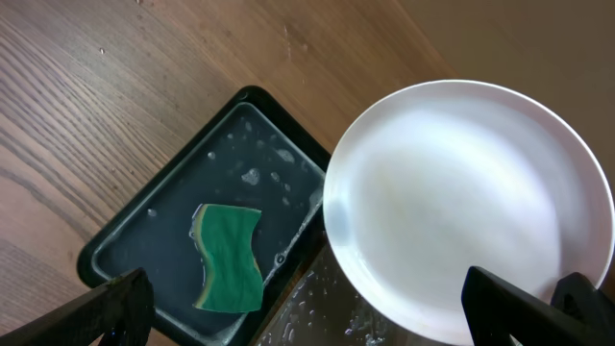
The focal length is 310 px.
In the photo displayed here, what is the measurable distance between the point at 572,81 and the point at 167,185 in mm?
653

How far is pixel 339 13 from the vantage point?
1.676 feet

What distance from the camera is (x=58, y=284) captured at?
0.294 metres

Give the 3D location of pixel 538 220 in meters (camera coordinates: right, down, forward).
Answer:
(0.149, 0.030, 0.199)

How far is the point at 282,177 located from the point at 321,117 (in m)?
0.115

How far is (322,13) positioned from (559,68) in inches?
16.14

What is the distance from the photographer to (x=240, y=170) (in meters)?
0.387

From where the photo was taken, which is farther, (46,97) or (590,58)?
(590,58)

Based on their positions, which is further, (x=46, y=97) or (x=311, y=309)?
(x=311, y=309)

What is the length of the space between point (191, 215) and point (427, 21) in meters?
0.545

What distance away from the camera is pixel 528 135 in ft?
0.648

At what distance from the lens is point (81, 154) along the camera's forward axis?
0.317 meters

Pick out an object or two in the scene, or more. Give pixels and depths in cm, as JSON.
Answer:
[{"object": "tray", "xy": [322, 308], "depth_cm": 41.1}, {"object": "black container", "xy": [144, 231], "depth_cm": 33.0}, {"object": "green sponge", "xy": [229, 258], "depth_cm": 35.2}]

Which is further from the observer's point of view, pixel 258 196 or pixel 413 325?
pixel 258 196

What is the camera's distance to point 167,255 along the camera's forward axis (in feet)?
1.101

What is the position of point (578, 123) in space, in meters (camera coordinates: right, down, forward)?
(0.500, -0.093, 0.571)

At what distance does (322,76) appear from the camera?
475mm

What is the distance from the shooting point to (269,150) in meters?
0.409
